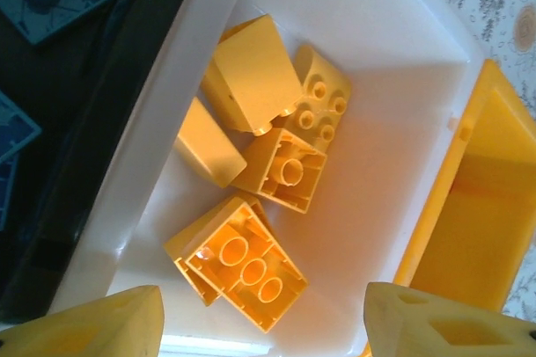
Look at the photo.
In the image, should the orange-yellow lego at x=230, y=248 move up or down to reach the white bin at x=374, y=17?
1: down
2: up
2: up
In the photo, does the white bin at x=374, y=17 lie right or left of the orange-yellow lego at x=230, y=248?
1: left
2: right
2: right
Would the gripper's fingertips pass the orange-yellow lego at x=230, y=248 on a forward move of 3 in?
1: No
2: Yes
2: Yes
